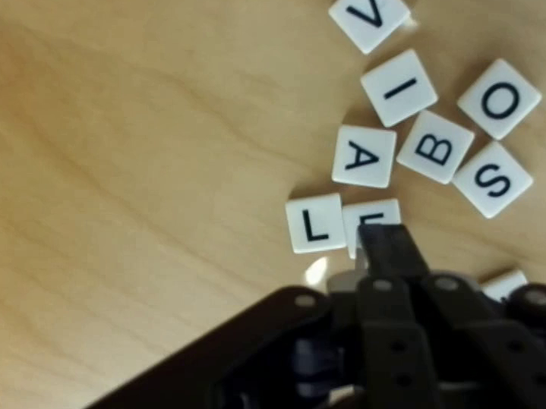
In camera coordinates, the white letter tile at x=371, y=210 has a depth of 7.2 inches.
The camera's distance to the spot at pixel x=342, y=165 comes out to 7.1 inches.
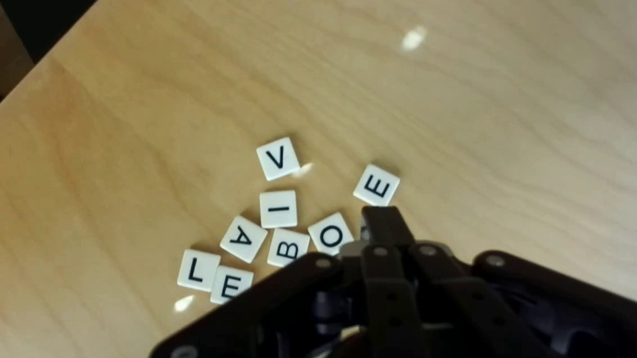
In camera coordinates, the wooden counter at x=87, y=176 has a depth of 8.6 inches.
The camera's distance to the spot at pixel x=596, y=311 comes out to 3.9 inches.
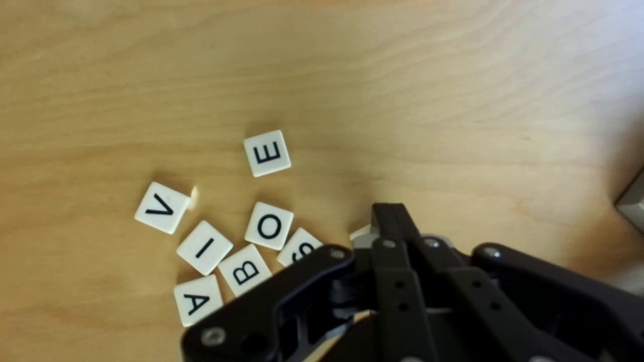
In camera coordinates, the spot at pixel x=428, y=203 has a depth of 7.2 inches.
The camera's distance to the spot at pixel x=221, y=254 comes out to 6.6 inches.
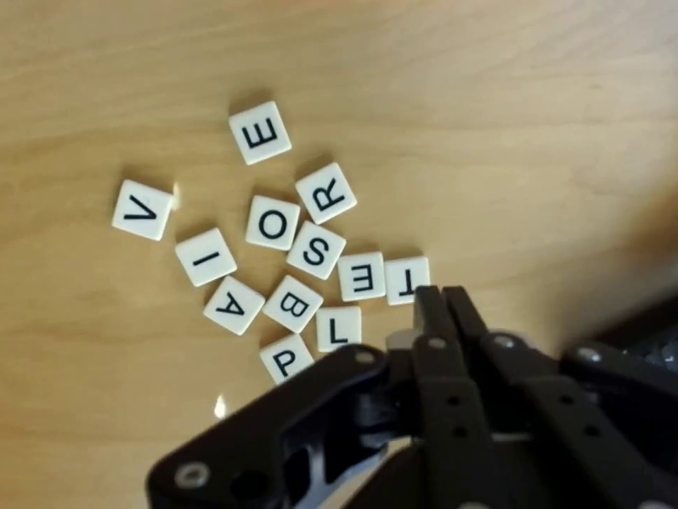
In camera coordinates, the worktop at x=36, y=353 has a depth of 8.3 inches.
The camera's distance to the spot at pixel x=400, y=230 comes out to 8.4 inches.
